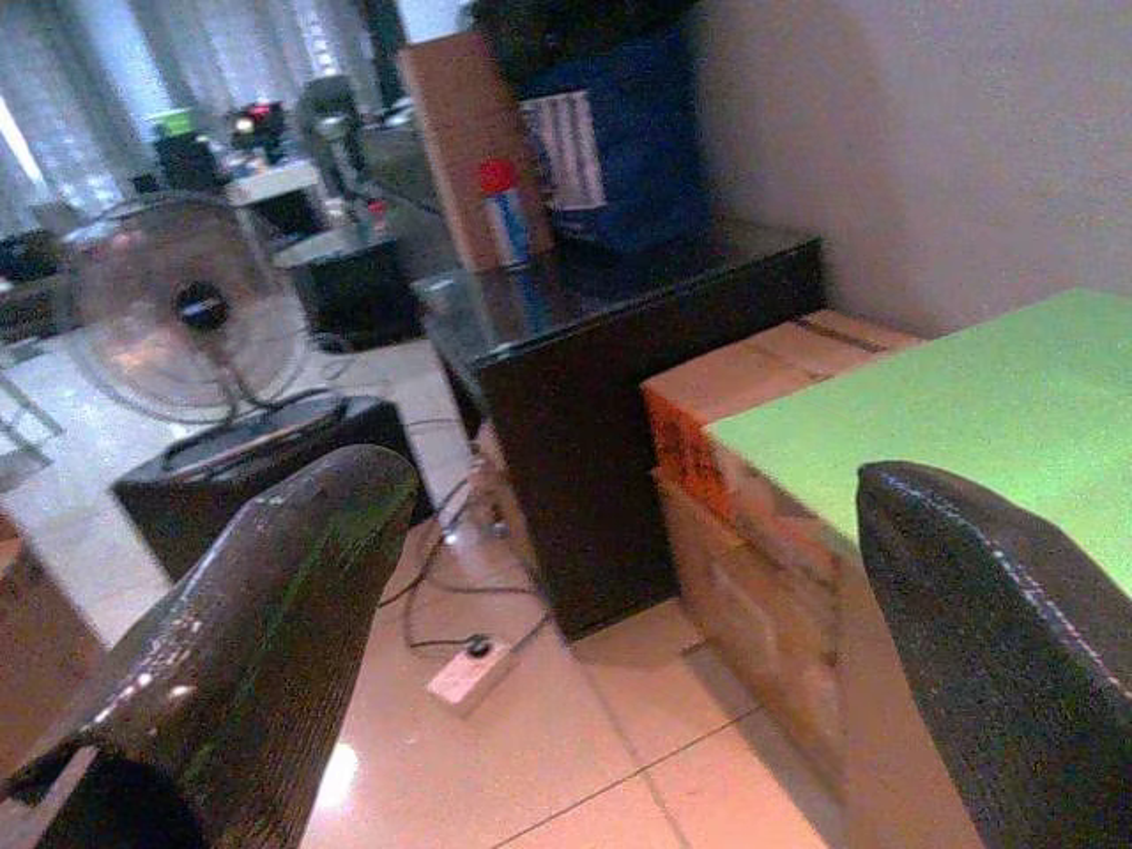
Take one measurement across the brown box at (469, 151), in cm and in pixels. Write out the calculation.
Physical size ≈ 15.6 cm
Endpoints: (430, 163), (523, 135)
Size in pixels = √((523 - 430)² + (163 - 135)²) = 97 px
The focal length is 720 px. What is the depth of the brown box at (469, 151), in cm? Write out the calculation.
Distance = focal length · physical size / size in pixels = 720 · 15.6 / 97 = 115.8 cm
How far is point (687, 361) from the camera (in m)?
1.000
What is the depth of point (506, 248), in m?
1.204
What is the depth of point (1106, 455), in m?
0.516
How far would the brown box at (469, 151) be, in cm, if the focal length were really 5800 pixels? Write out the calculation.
Distance = focal length · physical size / size in pixels = 5800 · 15.6 / 97 = 932.8 cm
